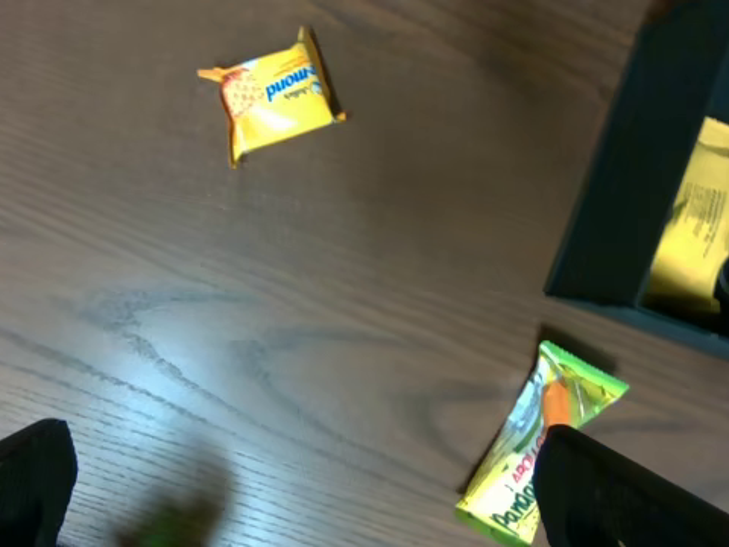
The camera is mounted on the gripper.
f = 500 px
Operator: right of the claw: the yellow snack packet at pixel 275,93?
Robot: No.
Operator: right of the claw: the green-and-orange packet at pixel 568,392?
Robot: Yes.
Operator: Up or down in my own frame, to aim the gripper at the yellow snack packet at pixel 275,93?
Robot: Up.
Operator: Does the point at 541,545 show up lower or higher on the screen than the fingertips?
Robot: Lower.
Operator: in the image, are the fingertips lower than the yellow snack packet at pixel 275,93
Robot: Yes.
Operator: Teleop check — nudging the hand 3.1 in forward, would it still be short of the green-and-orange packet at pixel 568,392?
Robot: Yes.
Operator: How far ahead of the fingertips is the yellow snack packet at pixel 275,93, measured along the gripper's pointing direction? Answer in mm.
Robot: 230 mm.
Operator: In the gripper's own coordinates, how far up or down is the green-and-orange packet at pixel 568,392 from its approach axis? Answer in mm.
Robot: 120 mm down.
